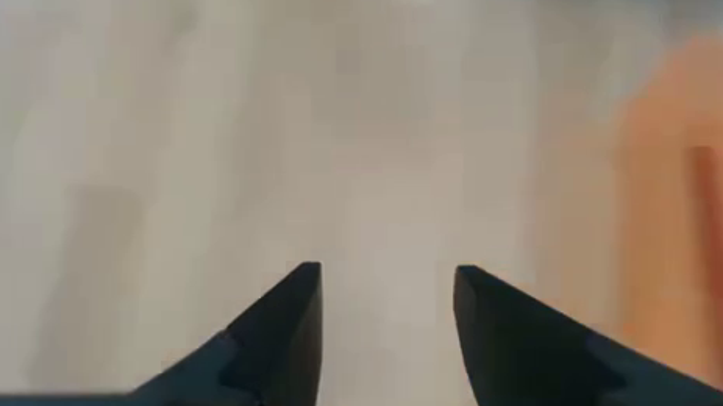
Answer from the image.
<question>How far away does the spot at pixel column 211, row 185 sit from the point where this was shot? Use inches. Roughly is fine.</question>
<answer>12in</answer>
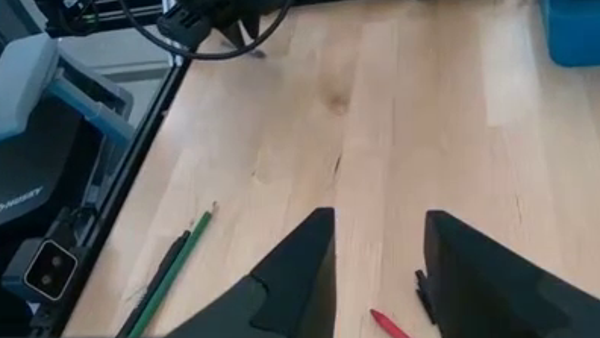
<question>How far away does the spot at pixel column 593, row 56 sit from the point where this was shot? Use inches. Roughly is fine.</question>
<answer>18in</answer>
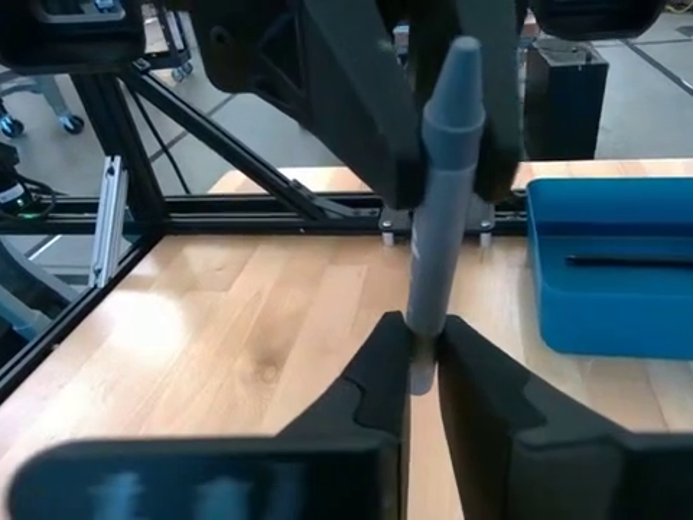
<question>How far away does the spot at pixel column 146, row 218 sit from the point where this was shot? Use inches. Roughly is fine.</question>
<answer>24in</answer>
